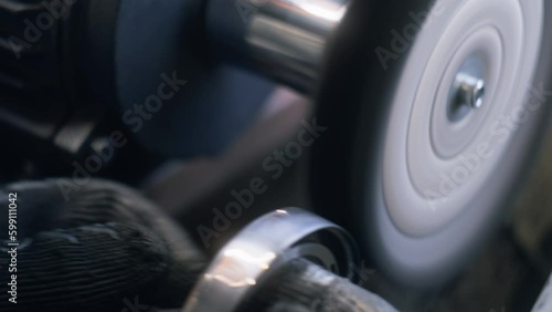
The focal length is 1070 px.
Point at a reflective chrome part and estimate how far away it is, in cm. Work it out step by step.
Pixel: (468, 87)
Edges: (455, 121), (481, 52)
Size in pixels = √((481 − 455)² + (121 − 52)²) = 74 px
Real size ≈ 2.3 cm
Distance from the camera = focal length × real size ÷ size in pixels = 1070 × 2.3 ÷ 74 = 33.3 cm
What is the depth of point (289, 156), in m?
0.425
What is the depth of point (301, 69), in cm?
33.1
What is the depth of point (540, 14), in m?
0.358
